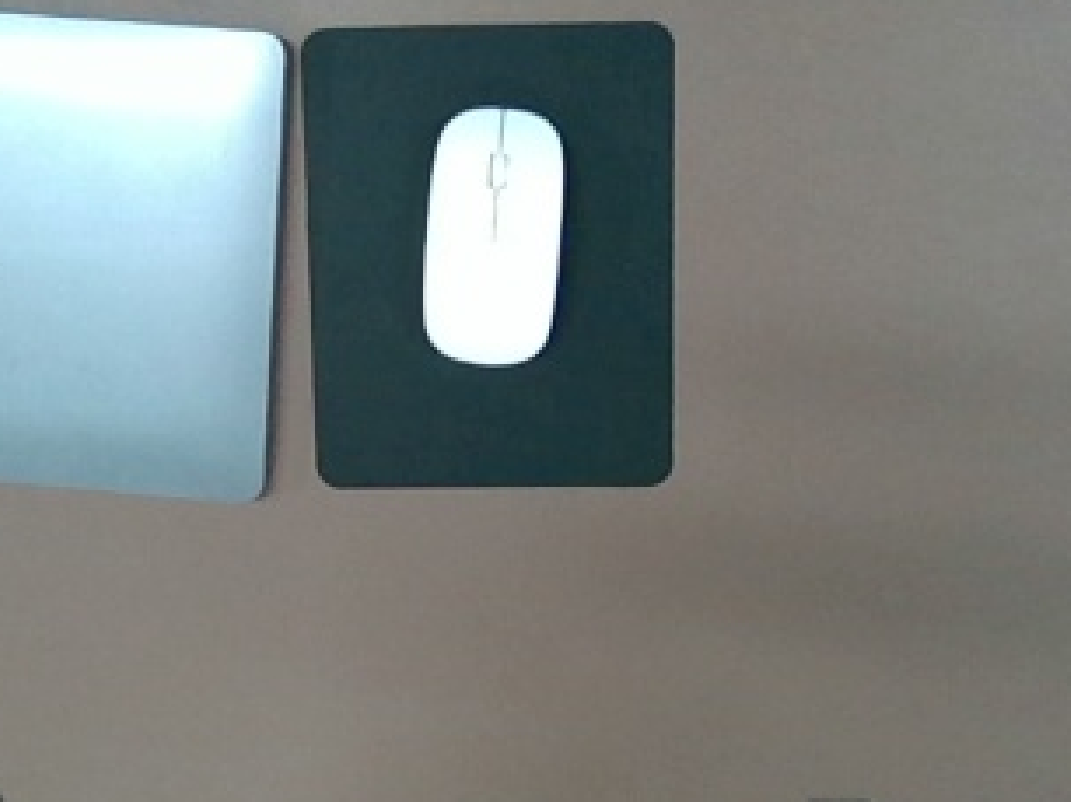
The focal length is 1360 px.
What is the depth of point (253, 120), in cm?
59.5
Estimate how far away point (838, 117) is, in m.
0.599
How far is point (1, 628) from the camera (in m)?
0.646
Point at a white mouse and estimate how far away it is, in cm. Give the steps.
Location: (498, 159)
Endpoints: (484, 366), (503, 111)
Span in pixels = √((503 - 484)² + (366 - 111)²) = 256 px
Real span ≈ 11.2 cm
Distance = focal length × real span / span in pixels = 1360 × 11.2 / 256 = 59.5 cm
